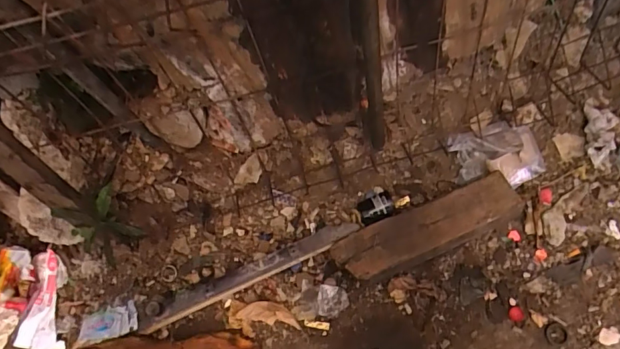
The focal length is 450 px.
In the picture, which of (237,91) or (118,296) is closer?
(237,91)

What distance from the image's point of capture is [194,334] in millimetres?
1066

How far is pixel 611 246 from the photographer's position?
1033 mm

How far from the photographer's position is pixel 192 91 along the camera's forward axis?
36.37 inches

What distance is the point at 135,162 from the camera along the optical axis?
3.444 feet

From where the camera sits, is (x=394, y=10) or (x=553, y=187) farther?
(x=553, y=187)

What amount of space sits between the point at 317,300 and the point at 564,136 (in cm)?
75.4

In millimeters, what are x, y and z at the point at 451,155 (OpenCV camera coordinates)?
(360, -48, 1123)

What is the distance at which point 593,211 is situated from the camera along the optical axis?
41.93 inches

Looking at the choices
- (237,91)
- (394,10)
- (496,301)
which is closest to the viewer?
(394,10)

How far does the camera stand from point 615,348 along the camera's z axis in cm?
93.2

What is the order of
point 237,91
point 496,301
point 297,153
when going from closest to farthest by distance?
point 237,91 < point 496,301 < point 297,153

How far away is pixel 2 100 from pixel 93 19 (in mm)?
473

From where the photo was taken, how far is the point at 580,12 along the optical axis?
40.64 inches

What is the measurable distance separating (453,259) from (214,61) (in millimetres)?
708

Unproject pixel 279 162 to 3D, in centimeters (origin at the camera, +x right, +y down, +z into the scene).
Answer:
(-7.7, -3.0, 117.4)

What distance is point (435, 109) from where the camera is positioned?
3.741ft

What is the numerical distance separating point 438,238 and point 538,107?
41.4cm

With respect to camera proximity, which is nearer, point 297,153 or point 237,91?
point 237,91

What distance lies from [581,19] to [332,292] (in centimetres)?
87.5

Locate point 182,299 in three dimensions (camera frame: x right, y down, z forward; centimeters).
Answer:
(-29.9, 29.5, 106.5)

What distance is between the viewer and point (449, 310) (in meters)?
1.03

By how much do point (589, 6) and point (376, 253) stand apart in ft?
2.46
